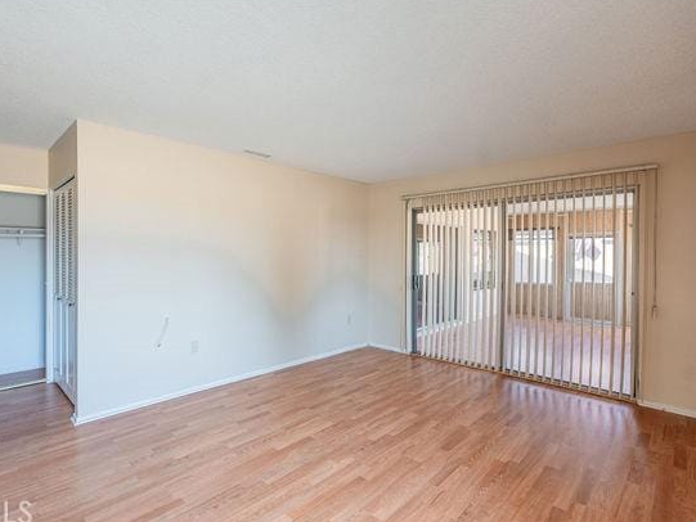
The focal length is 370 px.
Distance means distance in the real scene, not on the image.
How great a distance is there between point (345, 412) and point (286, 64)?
2.82 metres

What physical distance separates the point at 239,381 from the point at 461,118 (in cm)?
346

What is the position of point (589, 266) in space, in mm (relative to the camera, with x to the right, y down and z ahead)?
(2796, 61, 4469)

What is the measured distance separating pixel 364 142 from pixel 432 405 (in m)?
2.65

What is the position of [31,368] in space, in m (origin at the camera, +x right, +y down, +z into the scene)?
(-3.79, 1.28, 4.14)

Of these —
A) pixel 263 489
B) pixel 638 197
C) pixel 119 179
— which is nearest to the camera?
pixel 263 489

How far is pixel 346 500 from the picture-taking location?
212 cm

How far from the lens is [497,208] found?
15.1 feet

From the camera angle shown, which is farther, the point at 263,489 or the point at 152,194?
the point at 152,194

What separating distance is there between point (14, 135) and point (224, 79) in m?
2.52

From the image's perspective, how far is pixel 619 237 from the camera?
3.86 metres

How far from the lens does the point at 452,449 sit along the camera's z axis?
9.02 ft

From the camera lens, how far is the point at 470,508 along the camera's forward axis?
212cm

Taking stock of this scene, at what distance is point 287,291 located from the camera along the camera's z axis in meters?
4.64

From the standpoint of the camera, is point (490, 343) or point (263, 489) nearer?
point (263, 489)

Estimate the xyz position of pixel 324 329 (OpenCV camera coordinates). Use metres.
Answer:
(-0.35, 0.97, 5.17)

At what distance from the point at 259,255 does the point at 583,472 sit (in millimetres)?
3450

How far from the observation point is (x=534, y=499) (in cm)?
221

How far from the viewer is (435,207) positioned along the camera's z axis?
5111 millimetres

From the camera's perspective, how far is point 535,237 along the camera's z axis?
4308 mm

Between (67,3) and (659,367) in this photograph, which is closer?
(67,3)

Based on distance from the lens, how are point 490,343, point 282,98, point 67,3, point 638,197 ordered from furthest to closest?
point 490,343 → point 638,197 → point 282,98 → point 67,3

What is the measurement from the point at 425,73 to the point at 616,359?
4.49 meters
